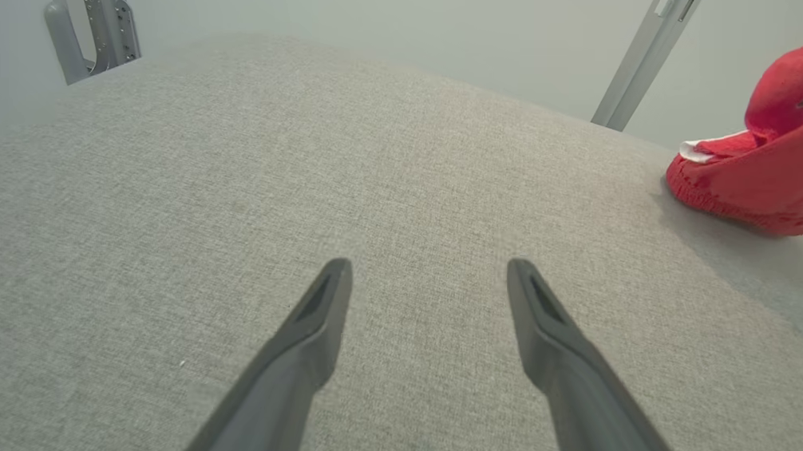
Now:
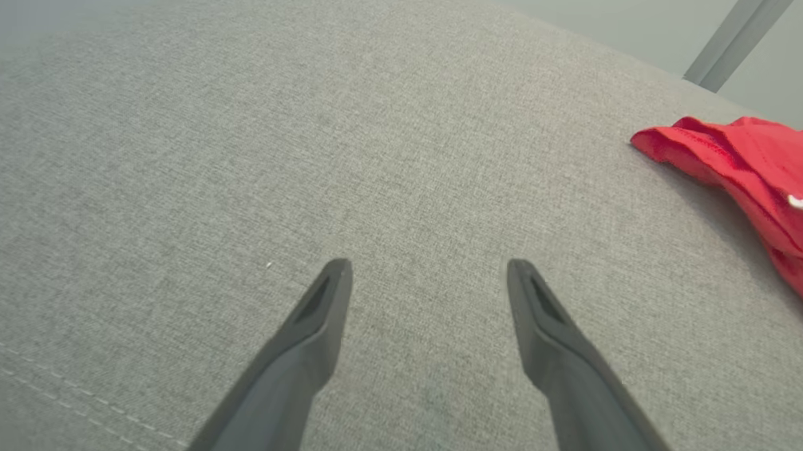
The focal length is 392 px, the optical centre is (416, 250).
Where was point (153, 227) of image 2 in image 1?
[62, 339]
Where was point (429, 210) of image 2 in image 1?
hidden
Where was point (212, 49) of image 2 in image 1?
[125, 146]
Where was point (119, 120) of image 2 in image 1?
[26, 230]
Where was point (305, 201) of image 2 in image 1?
[219, 292]
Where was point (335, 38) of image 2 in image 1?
[250, 122]
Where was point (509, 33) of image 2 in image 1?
[420, 99]
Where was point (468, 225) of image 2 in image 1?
[383, 294]
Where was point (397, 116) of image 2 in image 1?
[312, 195]
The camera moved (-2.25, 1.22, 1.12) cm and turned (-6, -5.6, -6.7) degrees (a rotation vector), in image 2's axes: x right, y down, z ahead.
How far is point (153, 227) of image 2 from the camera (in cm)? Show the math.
Same point in image 1: (62, 339)
Lens distortion: too large to triangulate
Estimated depth ~ 15.2 cm
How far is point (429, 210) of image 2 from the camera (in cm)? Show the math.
Same point in image 1: hidden, so can't triangulate
Estimated depth ~ 18.1 cm
